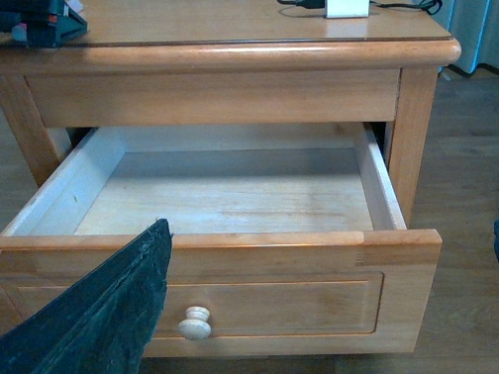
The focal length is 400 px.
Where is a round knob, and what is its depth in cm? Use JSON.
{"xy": [195, 327], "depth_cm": 29.2}
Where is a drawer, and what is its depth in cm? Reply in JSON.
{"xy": [294, 245], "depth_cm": 27.5}
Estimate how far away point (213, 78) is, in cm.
38.8
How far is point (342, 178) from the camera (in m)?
0.509
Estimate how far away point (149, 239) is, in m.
0.089
